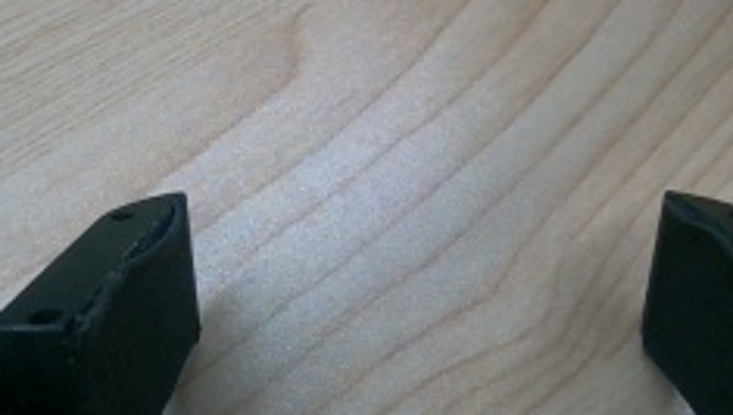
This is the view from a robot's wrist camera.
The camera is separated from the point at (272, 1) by 137 mm.
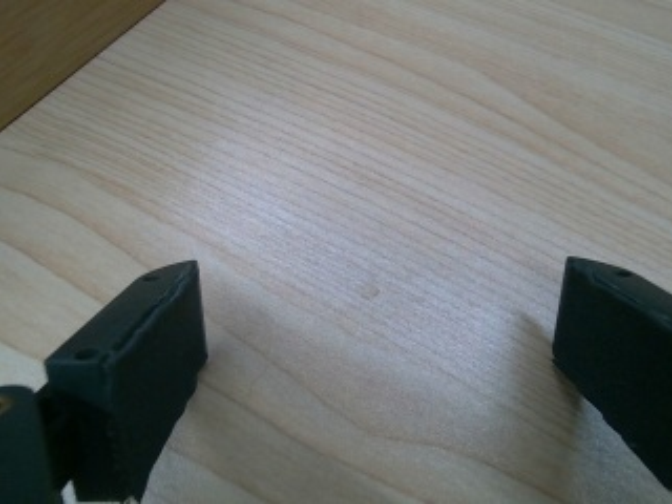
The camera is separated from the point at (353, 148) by 131 mm.
